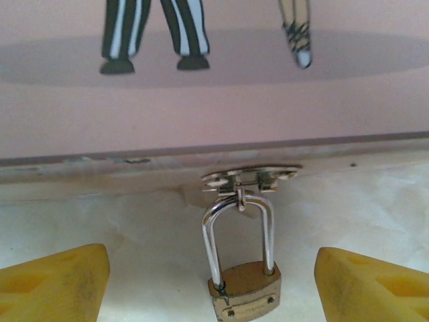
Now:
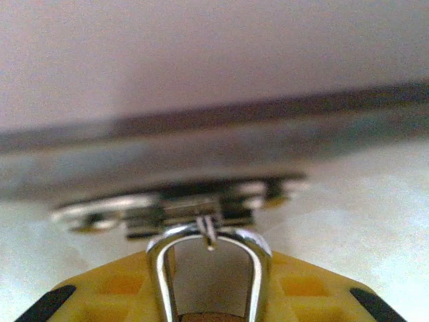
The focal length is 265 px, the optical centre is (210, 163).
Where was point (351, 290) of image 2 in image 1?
on the gripper
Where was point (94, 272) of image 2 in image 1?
on the gripper
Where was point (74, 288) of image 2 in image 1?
on the gripper
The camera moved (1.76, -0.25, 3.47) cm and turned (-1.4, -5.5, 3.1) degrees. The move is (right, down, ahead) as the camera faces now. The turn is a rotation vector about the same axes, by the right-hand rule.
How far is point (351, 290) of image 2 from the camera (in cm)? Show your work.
Match in image 1: it moves with the camera, so can't triangulate
Estimated depth ≈ 6.4 cm
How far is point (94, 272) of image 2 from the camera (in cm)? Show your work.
Match in image 1: it moves with the camera, so can't triangulate
Estimated depth ≈ 7.2 cm
